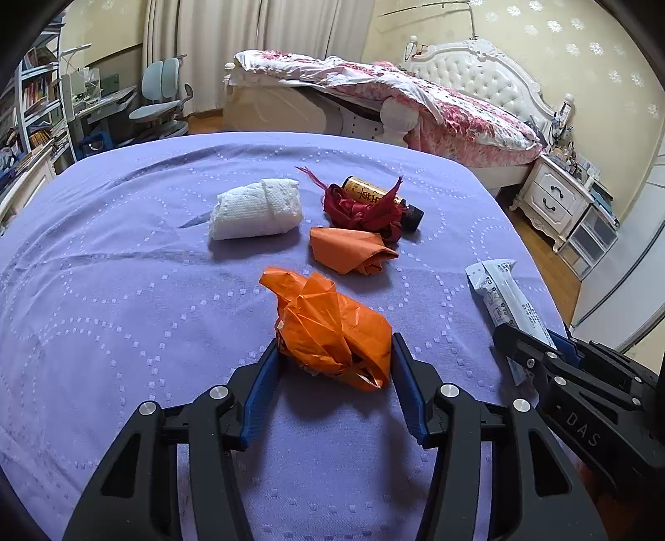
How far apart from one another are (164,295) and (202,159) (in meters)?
0.196

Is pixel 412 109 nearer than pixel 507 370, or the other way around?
pixel 507 370

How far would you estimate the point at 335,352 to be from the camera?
9.4cm

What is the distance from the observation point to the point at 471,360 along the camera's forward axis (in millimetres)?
133

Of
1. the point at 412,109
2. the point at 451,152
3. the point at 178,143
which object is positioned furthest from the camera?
the point at 451,152

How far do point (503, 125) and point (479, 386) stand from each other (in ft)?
4.687

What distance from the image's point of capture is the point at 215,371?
112 mm

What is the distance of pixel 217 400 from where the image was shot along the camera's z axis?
0.068m

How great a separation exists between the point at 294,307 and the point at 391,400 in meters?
0.069

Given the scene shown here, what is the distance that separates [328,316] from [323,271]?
0.067 metres

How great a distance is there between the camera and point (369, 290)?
0.158m

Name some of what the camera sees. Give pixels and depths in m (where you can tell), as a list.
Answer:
- counter [104, 270]
- folded orange paper [353, 249]: 0.151 m
- small brown bottle [374, 194]
- crumpled orange bag [332, 329]: 0.096 m
- white paper wad [258, 209]: 0.152 m

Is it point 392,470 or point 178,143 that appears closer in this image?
point 392,470

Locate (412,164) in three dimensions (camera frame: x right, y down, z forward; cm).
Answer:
(9.9, -14.7, 29.1)

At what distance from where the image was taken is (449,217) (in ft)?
0.736

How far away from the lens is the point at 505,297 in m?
0.139

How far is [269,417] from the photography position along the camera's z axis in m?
0.103

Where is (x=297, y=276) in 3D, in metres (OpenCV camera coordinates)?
(-0.015, -0.001, 0.107)
